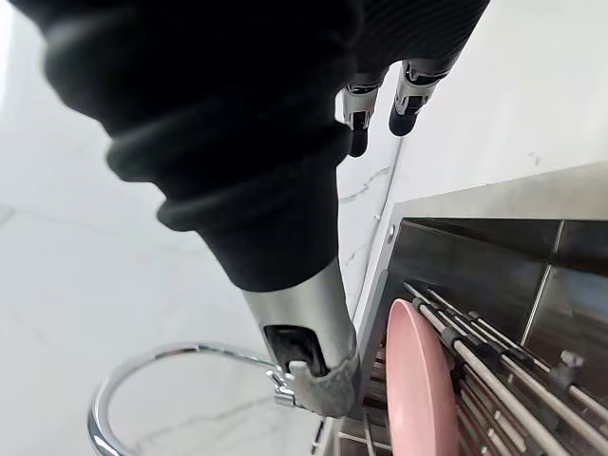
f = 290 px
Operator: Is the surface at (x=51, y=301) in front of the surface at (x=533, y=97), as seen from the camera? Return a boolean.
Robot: False
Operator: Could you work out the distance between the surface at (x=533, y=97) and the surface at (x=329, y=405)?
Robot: 0.231 m.
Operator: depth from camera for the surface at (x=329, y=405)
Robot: 0.069 m.
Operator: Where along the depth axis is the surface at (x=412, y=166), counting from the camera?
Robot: 0.435 m.
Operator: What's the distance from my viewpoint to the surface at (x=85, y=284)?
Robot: 0.517 m.
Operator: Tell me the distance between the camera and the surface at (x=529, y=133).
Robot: 0.185 m.
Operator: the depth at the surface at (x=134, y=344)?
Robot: 0.538 m.
